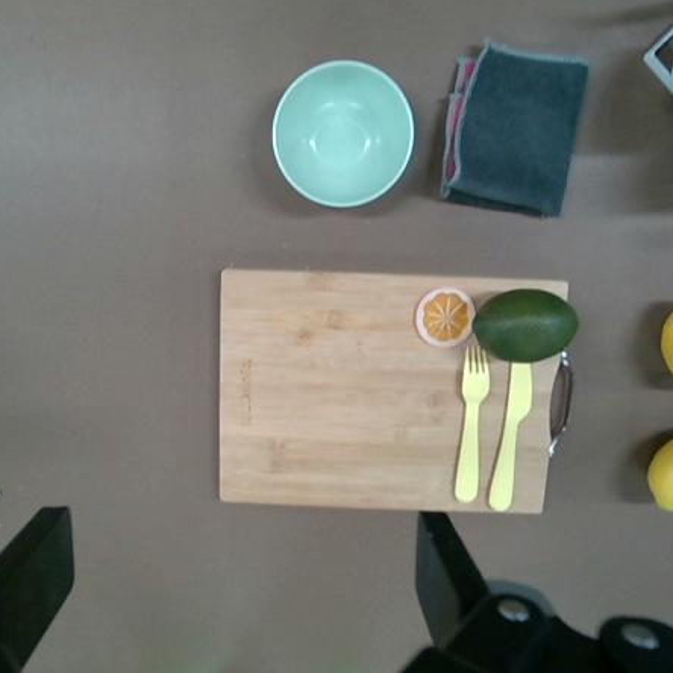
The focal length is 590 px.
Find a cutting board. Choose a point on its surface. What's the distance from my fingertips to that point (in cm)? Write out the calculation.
Where the fingertips would meet: pixel (250, 525), depth ≈ 16.4 cm
Cutting board: pixel (343, 408), depth ≈ 57.5 cm
Ahead = object depth - fingertip depth = 57.5 - 16.4 = 41.1 cm
Right of the fingertips ≈ 6.4 cm
Down from the fingertips ≈ 3.5 cm
Straight-line distance = √(ahead² + right² + down²) = √(41.1² + 6.4² + 3.5²) = 41.7 cm
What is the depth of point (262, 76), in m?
0.540
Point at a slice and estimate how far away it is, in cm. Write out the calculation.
Position in the image: (444, 309)
Opposite edges: (445, 288), (445, 346)
Span in pixels = 346 - 288 = 58 px
True span ≈ 5.5 cm
Distance from the camera = focal length × true span / span in pixels = 590 × 5.5 / 58 = 55.9 cm
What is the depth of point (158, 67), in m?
0.542
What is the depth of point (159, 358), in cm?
58.9
